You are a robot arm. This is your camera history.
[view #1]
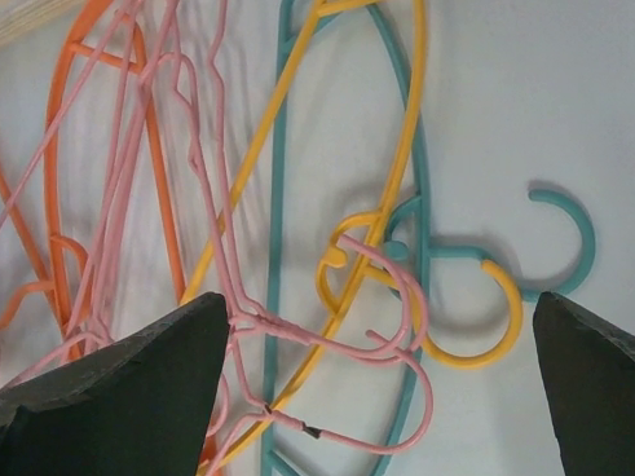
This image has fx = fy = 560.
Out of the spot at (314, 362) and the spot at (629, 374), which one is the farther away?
the spot at (314, 362)

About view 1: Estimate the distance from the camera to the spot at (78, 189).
about 0.404 metres

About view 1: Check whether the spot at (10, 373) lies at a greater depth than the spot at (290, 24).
yes

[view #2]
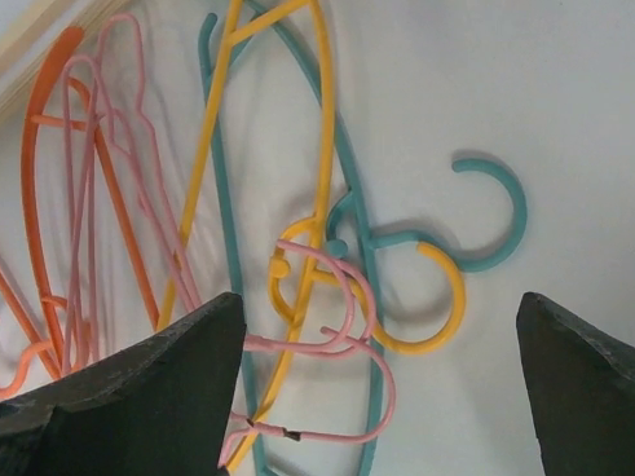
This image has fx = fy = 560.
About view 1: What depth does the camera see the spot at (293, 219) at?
about 0.339 metres

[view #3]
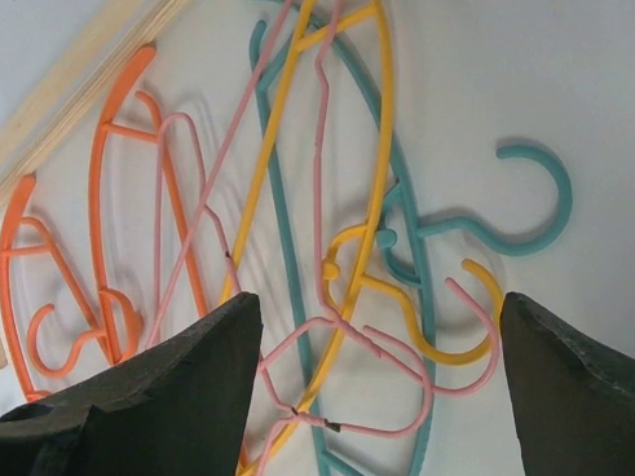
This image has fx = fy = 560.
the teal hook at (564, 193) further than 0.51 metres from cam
no

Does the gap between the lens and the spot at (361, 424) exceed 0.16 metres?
yes

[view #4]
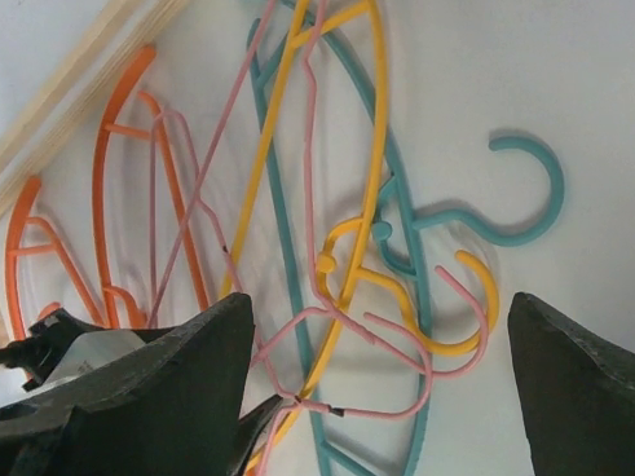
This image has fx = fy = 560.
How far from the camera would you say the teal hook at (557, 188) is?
about 0.275 metres

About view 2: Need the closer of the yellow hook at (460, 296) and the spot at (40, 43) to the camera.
the yellow hook at (460, 296)

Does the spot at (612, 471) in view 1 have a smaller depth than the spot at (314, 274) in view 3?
yes

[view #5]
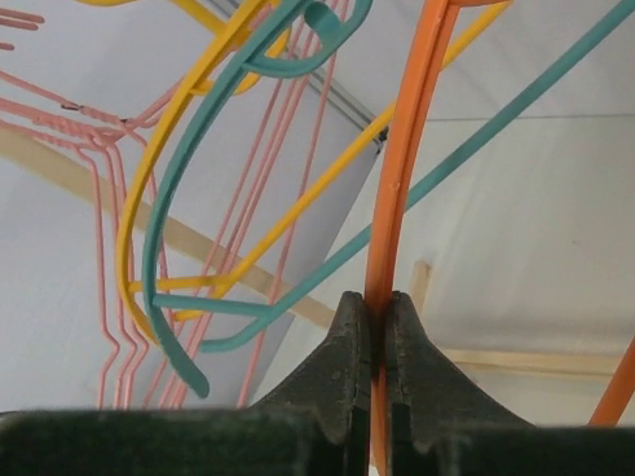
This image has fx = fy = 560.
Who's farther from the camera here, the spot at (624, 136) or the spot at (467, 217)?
the spot at (467, 217)

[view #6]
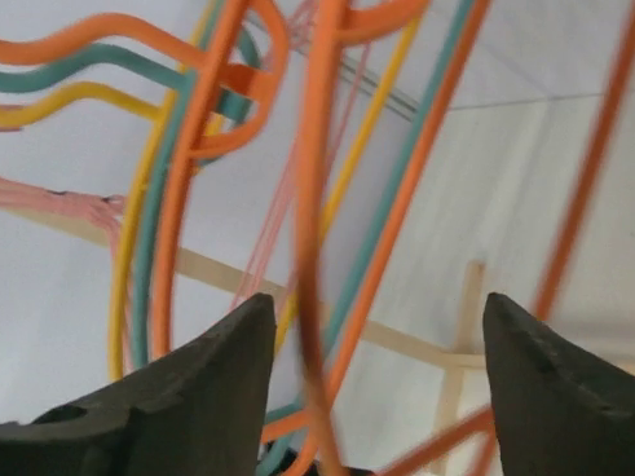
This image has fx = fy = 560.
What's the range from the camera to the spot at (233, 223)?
about 0.926 metres

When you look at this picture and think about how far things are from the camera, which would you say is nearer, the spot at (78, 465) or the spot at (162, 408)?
the spot at (78, 465)

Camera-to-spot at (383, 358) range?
about 0.856 metres

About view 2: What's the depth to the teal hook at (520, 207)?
about 0.273 metres

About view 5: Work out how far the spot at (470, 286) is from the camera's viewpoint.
about 0.708 metres

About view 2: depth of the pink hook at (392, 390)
about 0.298 metres

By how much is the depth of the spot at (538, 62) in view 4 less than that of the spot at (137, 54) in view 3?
0.164 metres

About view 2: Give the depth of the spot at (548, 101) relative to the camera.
about 0.268 metres

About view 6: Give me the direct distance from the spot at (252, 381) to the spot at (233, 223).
about 0.820 metres

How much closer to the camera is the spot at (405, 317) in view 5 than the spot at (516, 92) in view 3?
0.169 metres

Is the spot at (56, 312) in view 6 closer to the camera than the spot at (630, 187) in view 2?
no

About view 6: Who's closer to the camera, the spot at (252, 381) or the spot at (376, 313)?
the spot at (252, 381)

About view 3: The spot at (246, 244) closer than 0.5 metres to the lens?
yes

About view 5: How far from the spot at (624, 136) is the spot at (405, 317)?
about 0.636 metres

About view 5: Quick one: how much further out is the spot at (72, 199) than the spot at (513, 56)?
about 0.172 metres

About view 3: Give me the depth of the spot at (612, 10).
about 0.262 metres

